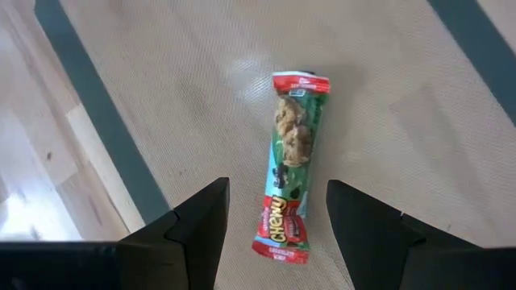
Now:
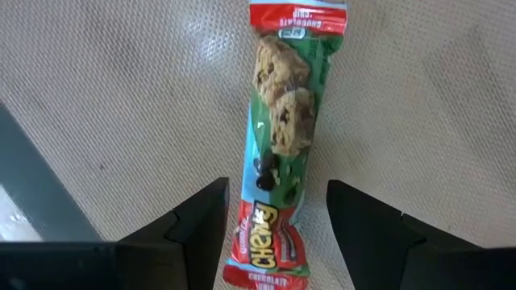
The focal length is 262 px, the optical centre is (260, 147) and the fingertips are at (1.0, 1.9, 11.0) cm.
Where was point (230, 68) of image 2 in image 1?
[264, 114]
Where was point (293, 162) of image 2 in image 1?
[296, 171]
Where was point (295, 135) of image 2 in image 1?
[297, 154]
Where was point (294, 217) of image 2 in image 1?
[300, 210]
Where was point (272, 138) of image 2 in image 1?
[283, 156]
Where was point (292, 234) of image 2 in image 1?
[296, 219]
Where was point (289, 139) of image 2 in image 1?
[294, 156]
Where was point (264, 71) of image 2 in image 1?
[280, 115]
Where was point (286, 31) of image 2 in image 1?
[294, 92]
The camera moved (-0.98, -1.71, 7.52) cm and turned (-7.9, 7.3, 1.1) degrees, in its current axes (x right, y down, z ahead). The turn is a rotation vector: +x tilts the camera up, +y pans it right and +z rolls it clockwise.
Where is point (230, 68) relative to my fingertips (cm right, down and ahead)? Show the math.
Match in image 1: (264, 114)
Lens distortion: small
With the camera's turn undone = (264, 114) rotated by (7.9, -7.3, -1.1) degrees = (229, 76)
Parallax in y = 76 - 68 = 8 px, too small to triangulate
Depth ~ 13.7 cm
Right of the camera = (x - centre x) * depth / focal length = (230 - 260) * 13.7 / 262 = -1.6 cm
Down from the camera = (y - centre y) * depth / focal length = (68 - 147) * 13.7 / 262 = -4.1 cm
Offset = (right, down, depth) - fingertips = (-1.6, -4.1, 13.7) - (1.0, 1.9, 11.0) = (-2.6, -6.0, 2.7) cm
Would the fingertips close on that exact spot? no
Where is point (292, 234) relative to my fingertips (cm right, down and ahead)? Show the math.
Match in image 1: (296, 219)
Lens distortion: small
With the camera's turn undone = (296, 219) rotated by (7.9, -7.3, -1.1) degrees = (263, 180)
Parallax in y = 180 - 234 = -54 px
Pixels from centre = 180 - 147 = 33 px
Depth = (focal length * move down - pixels from centre * move ahead) / parallax = (262 * (-1.71) - 33 * 7.52) / (-54) = (-448.02 - 248.16) / (-54) = -696.18 / (-54) = 12.9 cm
Right of the camera = (x - centre x) * depth / focal length = (292 - 260) * 12.9 / 262 = 1.6 cm
Down from the camera = (y - centre y) * depth / focal length = (234 - 147) * 12.9 / 262 = 4.3 cm
Offset = (right, down, depth) - fingertips = (1.6, 4.3, 12.9) - (1.0, 1.9, 11.0) = (0.6, 2.4, 1.9) cm
Would the fingertips close on that exact spot? no
